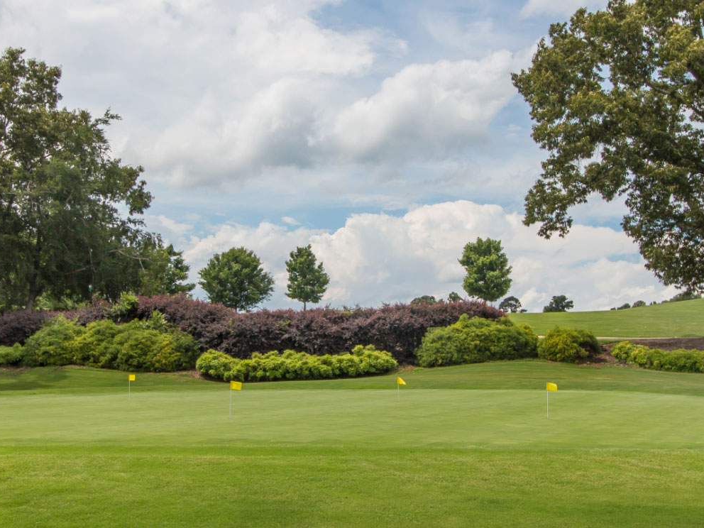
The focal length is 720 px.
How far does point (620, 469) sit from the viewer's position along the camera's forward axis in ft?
20.9

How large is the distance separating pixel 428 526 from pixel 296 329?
67.2 ft

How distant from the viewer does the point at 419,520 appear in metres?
4.82

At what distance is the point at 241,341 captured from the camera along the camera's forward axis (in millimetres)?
24632

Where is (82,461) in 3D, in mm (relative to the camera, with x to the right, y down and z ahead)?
(-2399, 1758, 6307)

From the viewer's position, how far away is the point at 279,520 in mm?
4736

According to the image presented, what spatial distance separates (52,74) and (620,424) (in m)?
35.4

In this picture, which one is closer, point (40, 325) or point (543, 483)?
point (543, 483)

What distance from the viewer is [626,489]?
18.7 ft

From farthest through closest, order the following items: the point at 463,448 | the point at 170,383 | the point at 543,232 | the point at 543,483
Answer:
the point at 543,232 > the point at 170,383 > the point at 463,448 > the point at 543,483

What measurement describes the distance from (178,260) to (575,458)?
5387 centimetres

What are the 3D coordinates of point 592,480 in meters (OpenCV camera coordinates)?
(1.94, 1.76, 5.95)

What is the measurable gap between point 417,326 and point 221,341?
23.1 ft

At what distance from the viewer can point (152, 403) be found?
12471mm

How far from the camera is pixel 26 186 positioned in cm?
3459

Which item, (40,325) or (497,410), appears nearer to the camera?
(497,410)

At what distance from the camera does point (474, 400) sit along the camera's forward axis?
499 inches

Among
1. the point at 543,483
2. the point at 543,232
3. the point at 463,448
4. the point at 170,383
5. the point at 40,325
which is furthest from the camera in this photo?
the point at 543,232

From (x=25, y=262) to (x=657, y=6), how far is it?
29548 millimetres

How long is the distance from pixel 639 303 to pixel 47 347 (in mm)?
56822

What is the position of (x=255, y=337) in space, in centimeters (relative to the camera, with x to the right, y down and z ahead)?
(-336, 253, 2467)

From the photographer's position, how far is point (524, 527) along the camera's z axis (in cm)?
462

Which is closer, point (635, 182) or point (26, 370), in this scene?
point (26, 370)
